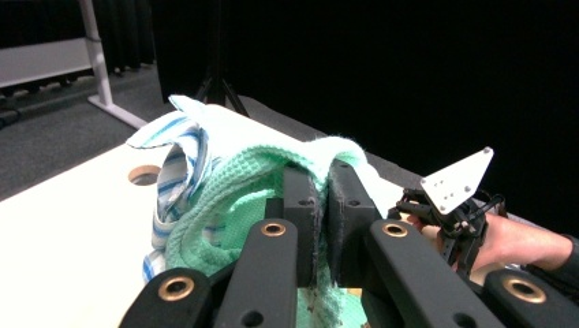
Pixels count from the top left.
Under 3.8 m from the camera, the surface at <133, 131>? Yes
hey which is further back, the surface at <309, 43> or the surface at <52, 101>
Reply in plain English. The surface at <52, 101>.
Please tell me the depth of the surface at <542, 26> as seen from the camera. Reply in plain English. Estimated at 0.78 m.
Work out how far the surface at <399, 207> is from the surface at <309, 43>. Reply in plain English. They're about 0.96 m apart.
